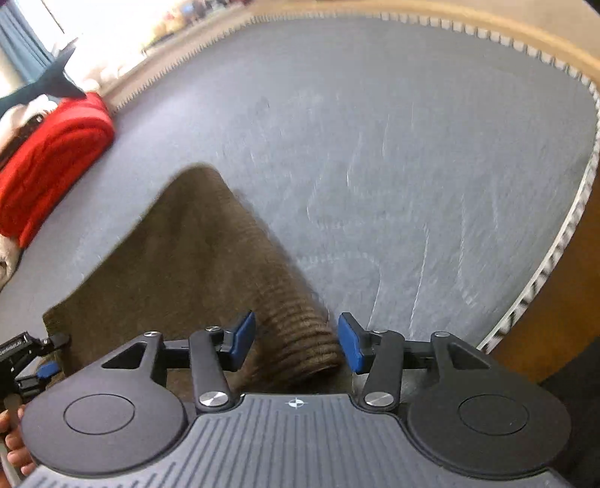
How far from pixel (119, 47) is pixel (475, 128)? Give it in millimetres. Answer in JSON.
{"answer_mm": 1712}
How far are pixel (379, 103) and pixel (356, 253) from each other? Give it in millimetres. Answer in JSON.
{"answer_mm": 214}
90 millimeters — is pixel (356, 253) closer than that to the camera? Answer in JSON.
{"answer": false}
